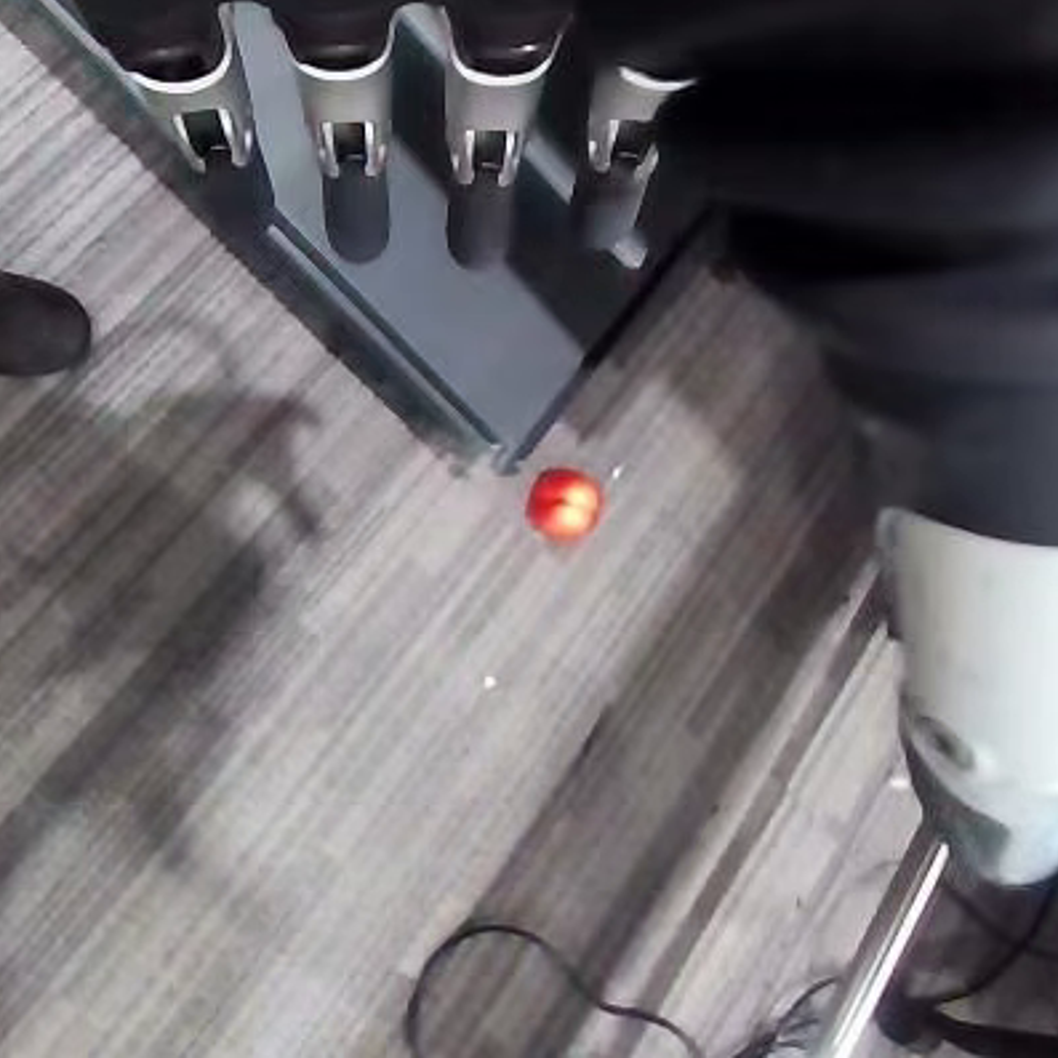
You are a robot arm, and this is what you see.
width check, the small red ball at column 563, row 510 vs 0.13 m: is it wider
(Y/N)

N

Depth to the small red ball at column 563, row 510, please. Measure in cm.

It's 68.6 cm away.

